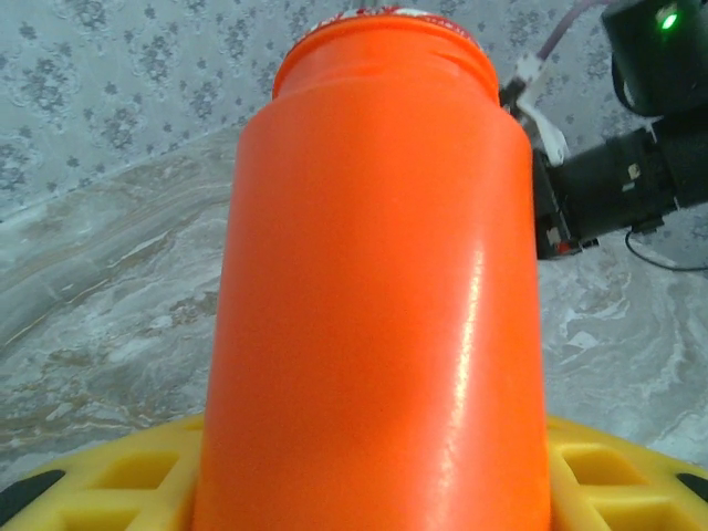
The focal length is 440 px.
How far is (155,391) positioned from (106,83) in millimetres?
321

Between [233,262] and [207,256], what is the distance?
1.254 ft

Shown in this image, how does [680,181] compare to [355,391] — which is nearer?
[355,391]

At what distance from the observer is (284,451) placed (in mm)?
52

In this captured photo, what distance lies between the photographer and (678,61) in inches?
8.44

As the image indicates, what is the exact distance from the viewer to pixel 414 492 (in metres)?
0.048

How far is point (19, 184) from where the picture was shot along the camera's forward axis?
0.422 m

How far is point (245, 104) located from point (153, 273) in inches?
12.64

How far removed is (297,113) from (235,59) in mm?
572

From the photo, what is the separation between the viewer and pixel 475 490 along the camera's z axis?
50 millimetres

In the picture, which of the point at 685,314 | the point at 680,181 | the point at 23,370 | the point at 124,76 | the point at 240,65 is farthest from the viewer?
the point at 240,65

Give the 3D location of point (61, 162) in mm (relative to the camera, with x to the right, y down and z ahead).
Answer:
(-308, -107, 443)

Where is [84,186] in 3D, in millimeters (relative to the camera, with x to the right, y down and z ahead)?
(-307, -89, 480)

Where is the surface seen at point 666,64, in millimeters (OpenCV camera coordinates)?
(155, -102, 217)

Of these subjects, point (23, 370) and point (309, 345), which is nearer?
point (309, 345)

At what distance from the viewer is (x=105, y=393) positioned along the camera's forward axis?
1.039 feet

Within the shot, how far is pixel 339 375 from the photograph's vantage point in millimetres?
52

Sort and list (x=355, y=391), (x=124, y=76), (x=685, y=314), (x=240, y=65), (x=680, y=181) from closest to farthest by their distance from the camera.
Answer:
(x=355, y=391)
(x=680, y=181)
(x=124, y=76)
(x=685, y=314)
(x=240, y=65)

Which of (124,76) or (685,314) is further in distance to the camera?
(685,314)

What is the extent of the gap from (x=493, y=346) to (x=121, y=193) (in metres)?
0.493

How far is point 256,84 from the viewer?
23.99 inches

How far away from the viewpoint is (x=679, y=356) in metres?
0.451

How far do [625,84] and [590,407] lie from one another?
0.278 metres
